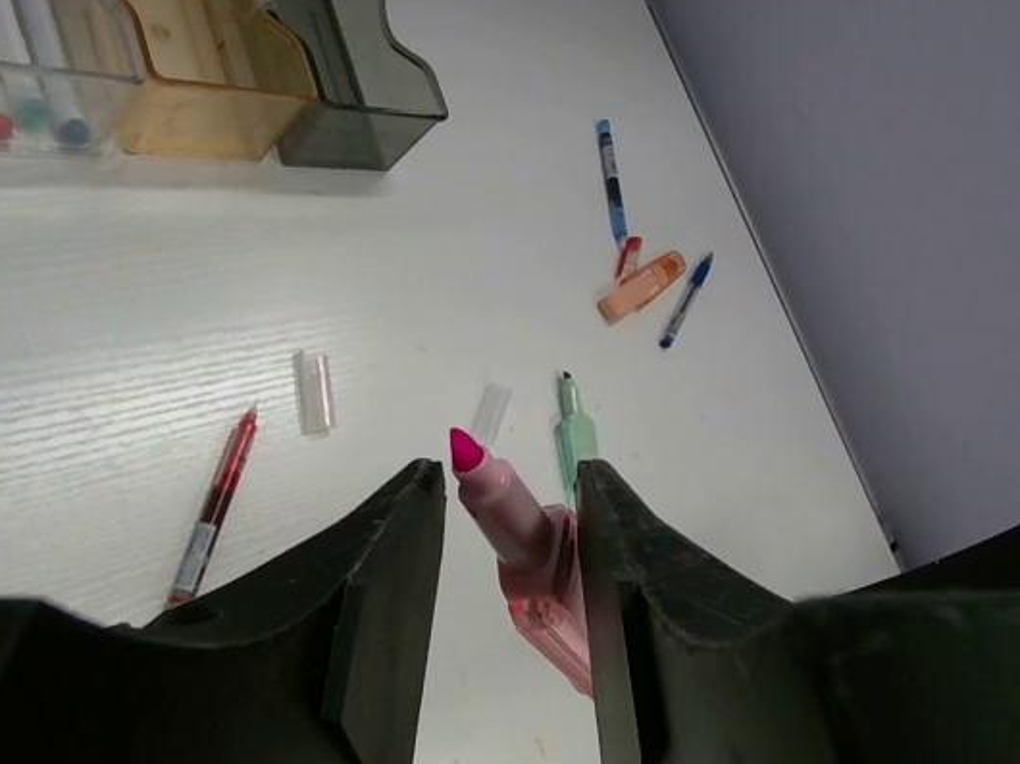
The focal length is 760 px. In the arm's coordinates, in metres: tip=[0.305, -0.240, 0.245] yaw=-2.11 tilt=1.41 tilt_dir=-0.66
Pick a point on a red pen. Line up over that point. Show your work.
Red pen: at (237, 447)
Where the gripper would land: (180, 633)
Gap right in the image ~ 0.006 m
Gap up in the image ~ 0.083 m
Image right, in the arm's axes = (cos(yaw), sin(yaw)) = (cos(-2.11), sin(-2.11)) = (-0.513, -0.858)
Image up, in the arm's axes = (-sin(yaw), cos(yaw)) = (0.858, -0.513)
Move = gap right * image right + gap up * image up = 0.006 * (-0.513, -0.858) + 0.083 * (0.858, -0.513) = (0.068, -0.048) m
Target = tip + move = (0.305, -0.240) + (0.068, -0.048) = (0.373, -0.288) m
Length of the move = sqrt(0.068**2 + (-0.048)**2) = 0.083 m
Lined up before the move (within 0.02 m)? 0.083 >= 0.02, so no
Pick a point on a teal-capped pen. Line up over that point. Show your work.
Teal-capped pen: at (576, 432)
Where the gripper would land: (180, 633)
Gap right in the image ~ 0.213 m
Gap up in the image ~ 0.147 m
Image right, in the arm's axes = (cos(yaw), sin(yaw)) = (cos(-2.11), sin(-2.11)) = (-0.513, -0.858)
Image up, in the arm's axes = (-sin(yaw), cos(yaw)) = (0.858, -0.513)
Move = gap right * image right + gap up * image up = 0.213 * (-0.513, -0.858) + 0.147 * (0.858, -0.513) = (0.017, -0.258) m
Target = tip + move = (0.305, -0.240) + (0.017, -0.258) = (0.322, -0.498) m
Length of the move = sqrt(0.017**2 + (-0.258)**2) = 0.259 m
Lined up before the move (within 0.02 m)? 0.259 >= 0.02, so no
